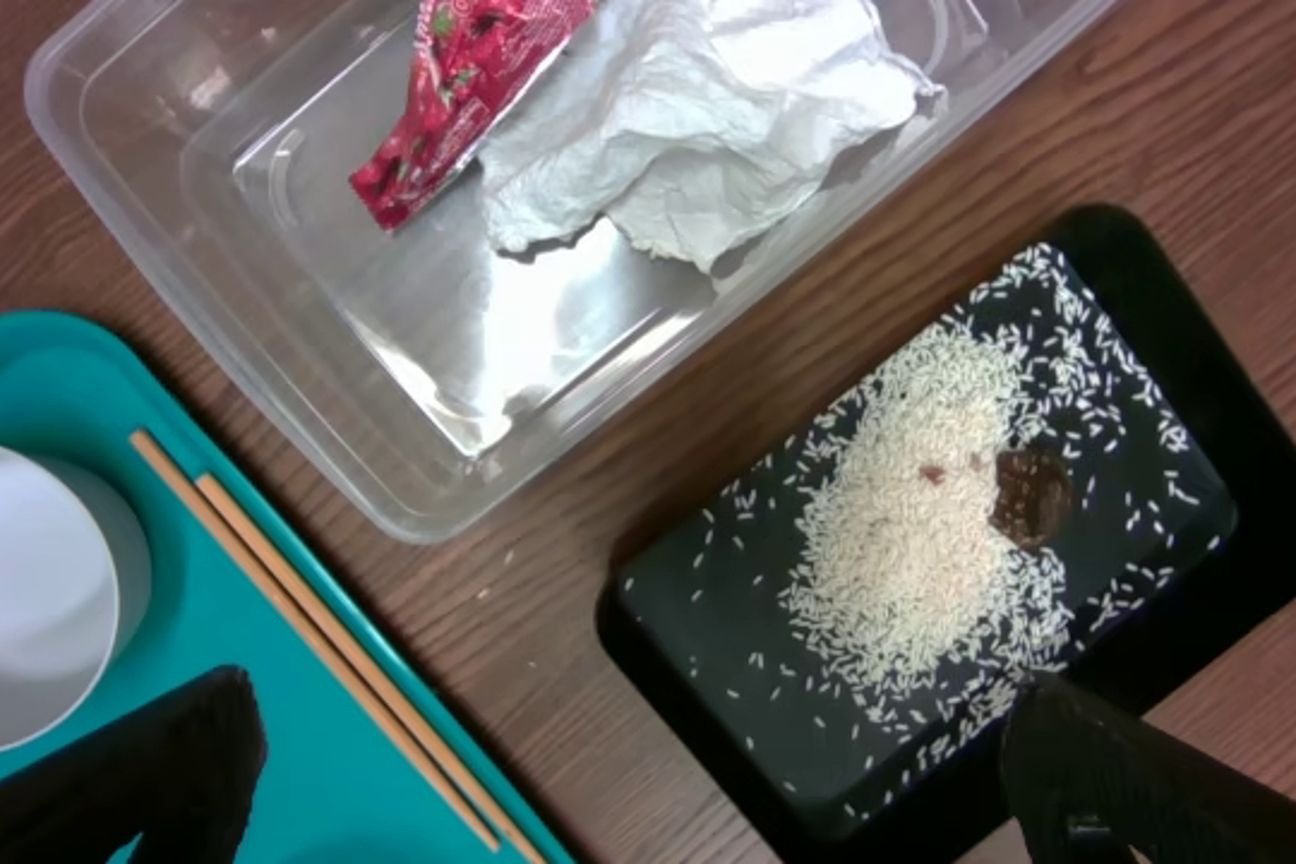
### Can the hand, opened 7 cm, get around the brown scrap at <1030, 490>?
yes

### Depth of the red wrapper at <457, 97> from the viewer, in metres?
0.29

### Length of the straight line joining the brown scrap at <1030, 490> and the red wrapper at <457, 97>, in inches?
11

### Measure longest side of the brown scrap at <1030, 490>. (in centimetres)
5

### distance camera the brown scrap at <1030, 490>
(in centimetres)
34

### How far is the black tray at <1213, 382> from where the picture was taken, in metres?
0.33

